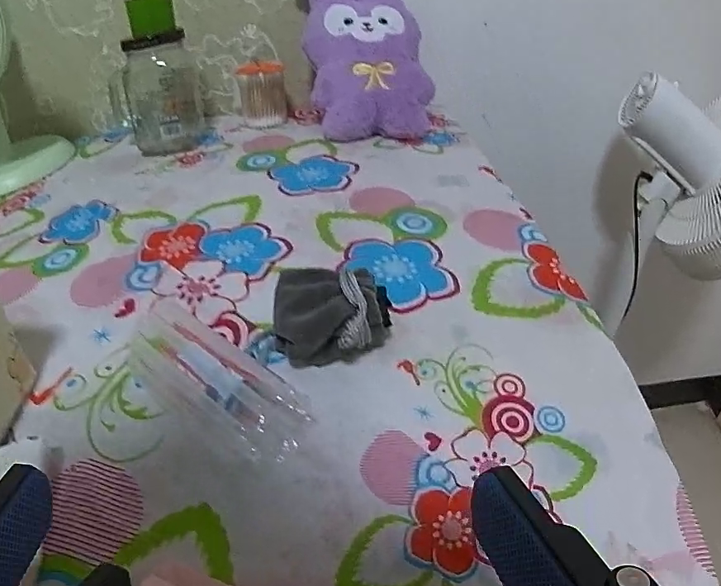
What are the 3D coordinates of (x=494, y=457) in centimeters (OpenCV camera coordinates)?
(6.3, 7.3, 21.8)

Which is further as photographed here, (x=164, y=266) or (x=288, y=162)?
(x=288, y=162)

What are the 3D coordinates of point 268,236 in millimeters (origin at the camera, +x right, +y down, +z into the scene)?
(-68, -42, 375)

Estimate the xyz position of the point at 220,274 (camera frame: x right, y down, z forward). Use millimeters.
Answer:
(-94, -13, 335)

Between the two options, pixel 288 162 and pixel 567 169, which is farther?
pixel 567 169

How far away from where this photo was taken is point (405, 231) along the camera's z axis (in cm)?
38.1

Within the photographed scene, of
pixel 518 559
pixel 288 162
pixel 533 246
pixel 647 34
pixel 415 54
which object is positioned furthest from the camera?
pixel 647 34

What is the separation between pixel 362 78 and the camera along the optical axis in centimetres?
51.4

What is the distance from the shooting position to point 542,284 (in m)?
0.326

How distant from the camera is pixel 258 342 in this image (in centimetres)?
27.7

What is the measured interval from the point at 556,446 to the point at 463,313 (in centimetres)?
10.4

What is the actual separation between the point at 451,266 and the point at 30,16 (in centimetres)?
64.9

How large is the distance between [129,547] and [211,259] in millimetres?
220

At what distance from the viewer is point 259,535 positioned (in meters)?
0.185

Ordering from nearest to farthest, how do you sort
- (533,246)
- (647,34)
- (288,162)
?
(533,246), (288,162), (647,34)

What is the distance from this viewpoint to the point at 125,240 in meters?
0.370

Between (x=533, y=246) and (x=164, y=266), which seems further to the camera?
(x=533, y=246)

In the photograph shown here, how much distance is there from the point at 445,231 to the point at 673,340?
0.932 m

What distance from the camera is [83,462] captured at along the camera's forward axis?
0.205m

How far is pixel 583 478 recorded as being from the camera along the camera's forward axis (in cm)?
20.7

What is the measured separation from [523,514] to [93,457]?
200mm

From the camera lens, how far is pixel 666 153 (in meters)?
0.562

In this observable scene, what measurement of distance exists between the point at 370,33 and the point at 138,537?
52.8 centimetres
